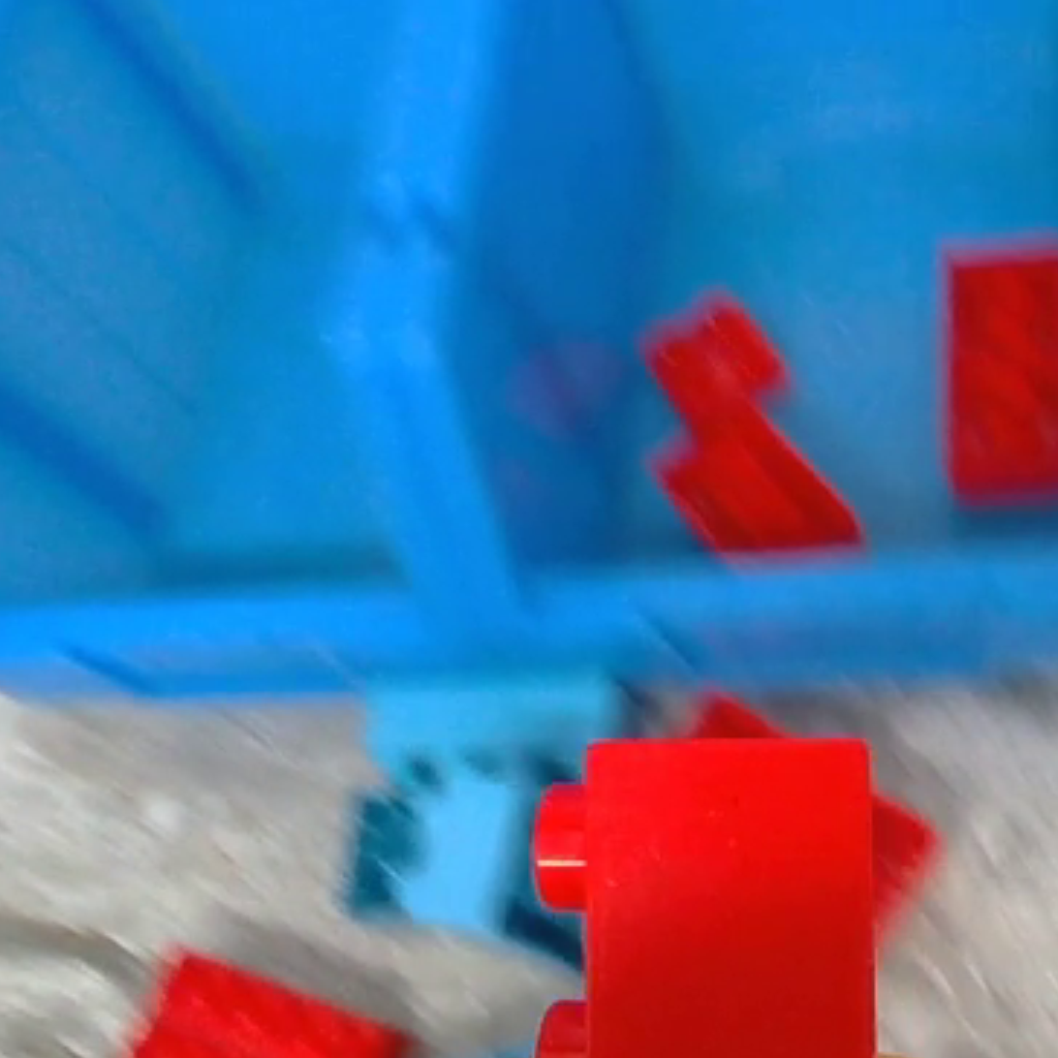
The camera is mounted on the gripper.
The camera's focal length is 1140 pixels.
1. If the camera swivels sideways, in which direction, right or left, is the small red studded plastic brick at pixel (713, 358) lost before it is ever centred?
Left
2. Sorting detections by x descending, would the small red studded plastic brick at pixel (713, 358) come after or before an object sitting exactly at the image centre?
Before
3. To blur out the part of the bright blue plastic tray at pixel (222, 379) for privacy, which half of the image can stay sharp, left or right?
Right
